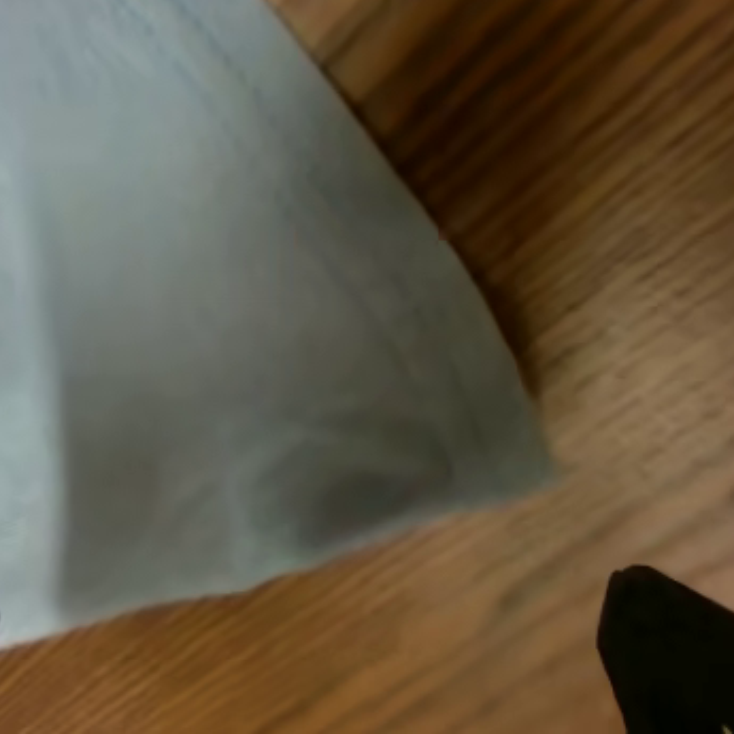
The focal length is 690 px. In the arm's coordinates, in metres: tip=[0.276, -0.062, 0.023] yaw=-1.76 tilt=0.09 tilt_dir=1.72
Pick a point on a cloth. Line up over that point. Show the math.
Cloth: at (58, 328)
Where the gripper would land: (312, 461)
Offset right in the image ≈ -0.044 m
Offset up in the image ≈ 0.024 m
Image right, in the arm's axes = (cos(yaw), sin(yaw)) = (cos(-1.76), sin(-1.76)) = (-0.188, -0.982)
Image up, in the arm's axes = (-sin(yaw), cos(yaw)) = (0.982, -0.188)
Move = offset right × image right + offset up × image up = -0.044 × (-0.188, -0.982) + 0.024 × (0.982, -0.188) = (0.032, 0.039) m
New position = tip + move = (0.276, -0.062) + (0.032, 0.039) = (0.308, -0.023) m
Distance to move = √(0.032² + 0.039²) = 0.050 m
Lined up before moving (within 0.02 m)? 0.050 ≥ 0.02, so no
